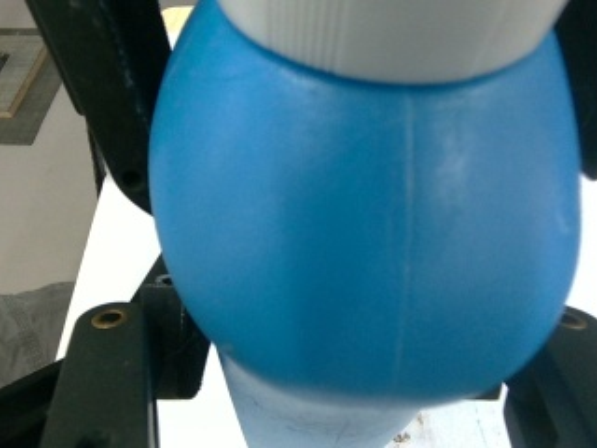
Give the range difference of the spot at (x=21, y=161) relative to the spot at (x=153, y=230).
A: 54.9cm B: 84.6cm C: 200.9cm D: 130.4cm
B
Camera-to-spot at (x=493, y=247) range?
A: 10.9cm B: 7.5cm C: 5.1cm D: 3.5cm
C
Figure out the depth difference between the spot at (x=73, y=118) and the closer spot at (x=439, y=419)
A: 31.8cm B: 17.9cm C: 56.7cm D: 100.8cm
D
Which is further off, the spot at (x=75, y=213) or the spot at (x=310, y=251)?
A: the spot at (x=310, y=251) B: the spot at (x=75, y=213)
B
